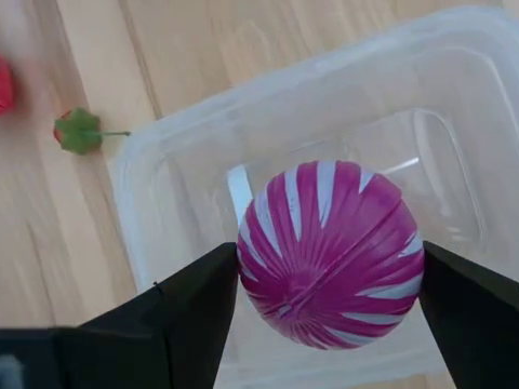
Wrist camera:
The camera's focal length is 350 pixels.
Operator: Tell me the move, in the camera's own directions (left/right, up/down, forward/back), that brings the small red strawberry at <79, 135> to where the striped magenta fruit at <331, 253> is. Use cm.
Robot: 13.4 centimeters right / 5.0 centimeters down / 11.9 centimeters back
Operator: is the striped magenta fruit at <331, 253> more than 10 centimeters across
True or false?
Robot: false
